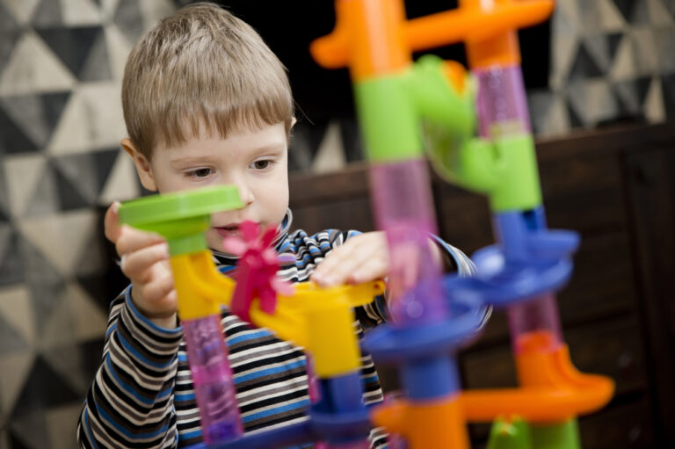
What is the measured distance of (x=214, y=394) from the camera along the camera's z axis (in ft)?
1.79

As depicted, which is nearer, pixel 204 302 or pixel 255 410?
pixel 204 302

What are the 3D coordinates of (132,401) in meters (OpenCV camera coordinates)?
(-0.19, 0.17, 0.73)

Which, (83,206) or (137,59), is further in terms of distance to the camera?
(83,206)

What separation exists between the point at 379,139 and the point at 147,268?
283mm

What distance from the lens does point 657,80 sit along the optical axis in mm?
2941

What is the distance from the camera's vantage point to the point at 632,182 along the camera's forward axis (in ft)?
7.56

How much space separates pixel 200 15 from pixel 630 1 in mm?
2395

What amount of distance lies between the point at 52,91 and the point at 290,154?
70 centimetres

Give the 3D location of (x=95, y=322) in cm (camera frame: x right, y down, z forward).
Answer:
(-66, 27, 212)

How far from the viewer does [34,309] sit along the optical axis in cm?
207

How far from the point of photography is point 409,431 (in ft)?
1.44

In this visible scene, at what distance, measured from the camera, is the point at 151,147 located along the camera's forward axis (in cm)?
88

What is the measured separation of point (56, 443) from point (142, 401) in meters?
1.52

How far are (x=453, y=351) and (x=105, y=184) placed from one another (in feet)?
6.06

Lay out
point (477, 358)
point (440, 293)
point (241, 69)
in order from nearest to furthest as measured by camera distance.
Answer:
1. point (440, 293)
2. point (241, 69)
3. point (477, 358)

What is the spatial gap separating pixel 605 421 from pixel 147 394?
1761 millimetres

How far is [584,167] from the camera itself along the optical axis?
2.22 m

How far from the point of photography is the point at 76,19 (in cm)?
212

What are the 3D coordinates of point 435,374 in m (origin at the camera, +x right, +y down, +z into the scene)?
(0.05, 0.08, 0.42)

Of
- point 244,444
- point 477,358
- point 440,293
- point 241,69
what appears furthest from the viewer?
point 477,358

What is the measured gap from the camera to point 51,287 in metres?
2.08

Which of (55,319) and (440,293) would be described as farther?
(55,319)
